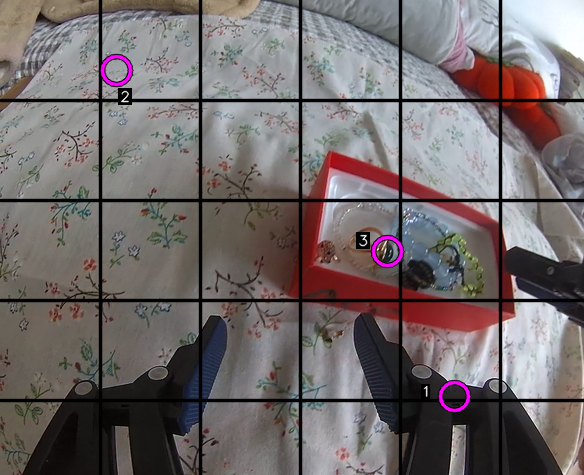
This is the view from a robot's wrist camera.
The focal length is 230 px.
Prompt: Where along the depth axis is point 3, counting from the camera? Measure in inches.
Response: roughly 6.4 inches

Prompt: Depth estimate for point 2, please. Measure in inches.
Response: roughly 10.1 inches

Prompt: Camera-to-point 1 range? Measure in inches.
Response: roughly 2.4 inches

